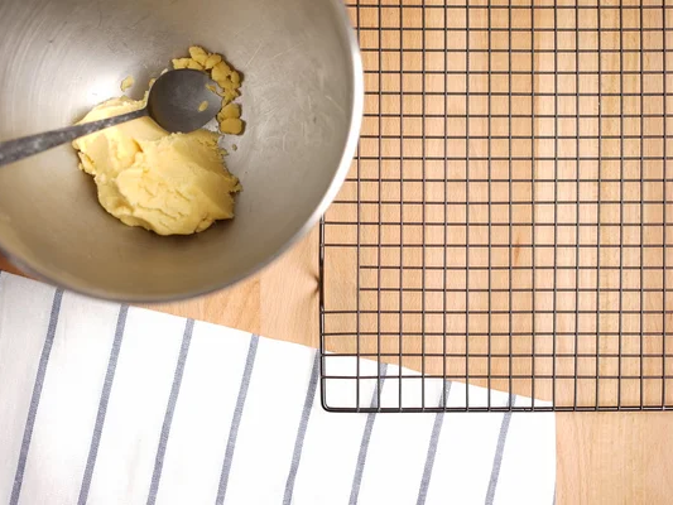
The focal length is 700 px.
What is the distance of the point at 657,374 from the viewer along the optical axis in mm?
781

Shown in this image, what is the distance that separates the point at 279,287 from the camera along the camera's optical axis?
780 mm

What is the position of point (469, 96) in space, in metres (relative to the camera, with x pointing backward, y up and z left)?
(-0.76, 0.17, -0.14)

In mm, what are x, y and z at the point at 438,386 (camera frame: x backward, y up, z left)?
(-776, -148, -113)

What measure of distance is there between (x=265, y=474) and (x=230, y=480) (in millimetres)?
40

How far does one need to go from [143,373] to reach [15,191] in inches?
10.6

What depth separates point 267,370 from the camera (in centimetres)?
78

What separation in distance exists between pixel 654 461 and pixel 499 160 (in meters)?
0.38

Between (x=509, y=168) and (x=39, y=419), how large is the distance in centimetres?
59

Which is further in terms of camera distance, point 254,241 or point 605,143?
point 605,143

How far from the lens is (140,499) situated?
795 mm

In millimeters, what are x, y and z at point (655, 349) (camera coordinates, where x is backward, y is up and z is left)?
(-778, -107, -352)

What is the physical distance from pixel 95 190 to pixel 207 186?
11 cm

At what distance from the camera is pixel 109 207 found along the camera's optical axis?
65 centimetres

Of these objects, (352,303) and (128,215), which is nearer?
(128,215)

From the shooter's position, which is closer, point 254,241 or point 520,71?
point 254,241

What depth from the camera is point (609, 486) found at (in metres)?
0.79

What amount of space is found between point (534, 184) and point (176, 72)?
15.4 inches

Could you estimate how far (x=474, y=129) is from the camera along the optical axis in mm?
765

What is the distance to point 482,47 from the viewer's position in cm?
76

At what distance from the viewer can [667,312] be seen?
29.6 inches
